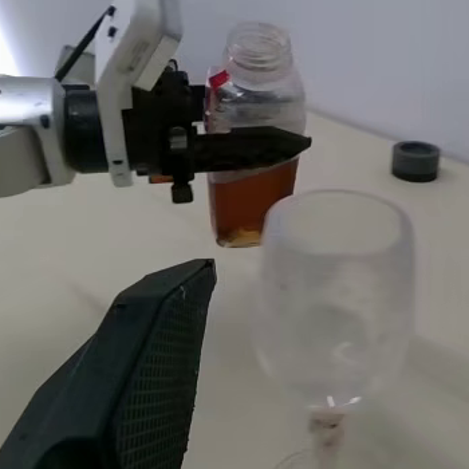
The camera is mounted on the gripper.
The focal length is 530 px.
the dark tape roll width (real) (centimetres) ... 6
the dark tape roll range from camera (centimetres) ... 67
